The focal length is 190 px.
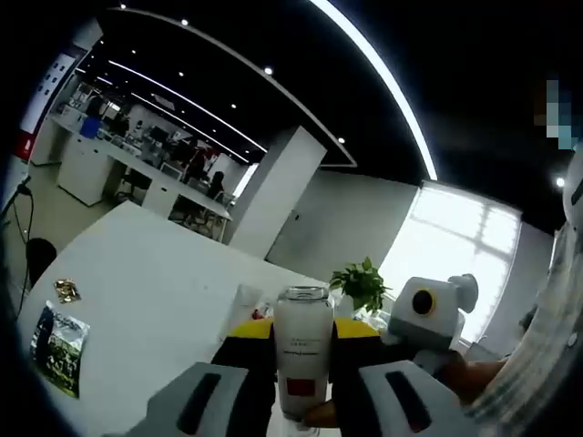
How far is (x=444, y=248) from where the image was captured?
197.3 cm

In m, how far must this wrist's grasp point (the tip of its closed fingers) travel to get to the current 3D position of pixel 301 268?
3.316

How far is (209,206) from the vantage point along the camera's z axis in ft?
7.796

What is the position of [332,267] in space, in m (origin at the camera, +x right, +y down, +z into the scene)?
(0.503, 0.588, 2.990)

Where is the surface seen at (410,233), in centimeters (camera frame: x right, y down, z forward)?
(154.6, 4.7, 239.2)

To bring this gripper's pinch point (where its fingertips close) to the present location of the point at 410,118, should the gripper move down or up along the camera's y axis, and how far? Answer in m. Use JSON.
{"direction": "up", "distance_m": 1.144}

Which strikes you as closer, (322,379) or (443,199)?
(322,379)

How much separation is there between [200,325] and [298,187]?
2.887 m

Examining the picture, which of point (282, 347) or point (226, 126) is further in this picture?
point (226, 126)

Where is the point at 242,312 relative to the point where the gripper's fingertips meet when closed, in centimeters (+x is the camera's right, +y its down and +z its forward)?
(-11.4, 11.6, 22.6)

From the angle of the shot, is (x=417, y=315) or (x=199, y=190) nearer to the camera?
(x=417, y=315)

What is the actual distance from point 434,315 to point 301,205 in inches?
157.98

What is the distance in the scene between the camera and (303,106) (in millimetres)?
2409

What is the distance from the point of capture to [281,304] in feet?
0.295

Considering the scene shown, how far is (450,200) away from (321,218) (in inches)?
90.12

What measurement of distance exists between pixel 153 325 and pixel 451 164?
309.3 cm

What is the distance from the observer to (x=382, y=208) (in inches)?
111.52

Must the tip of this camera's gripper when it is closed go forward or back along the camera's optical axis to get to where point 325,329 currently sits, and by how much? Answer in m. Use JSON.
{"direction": "back", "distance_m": 0.038}

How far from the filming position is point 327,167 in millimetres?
4053

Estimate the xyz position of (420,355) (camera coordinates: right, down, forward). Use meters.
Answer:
(0.103, 0.108, 0.115)

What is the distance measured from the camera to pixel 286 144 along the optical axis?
2784 mm

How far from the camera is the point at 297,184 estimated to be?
308.1 centimetres

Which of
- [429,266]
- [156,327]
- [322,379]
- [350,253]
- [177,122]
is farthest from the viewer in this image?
[177,122]

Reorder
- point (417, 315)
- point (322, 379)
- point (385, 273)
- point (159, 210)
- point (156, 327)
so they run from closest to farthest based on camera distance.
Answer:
point (322, 379) < point (417, 315) < point (156, 327) < point (159, 210) < point (385, 273)

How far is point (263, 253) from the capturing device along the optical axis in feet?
10.437

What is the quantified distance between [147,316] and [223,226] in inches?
97.22

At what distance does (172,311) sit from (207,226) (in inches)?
134.80
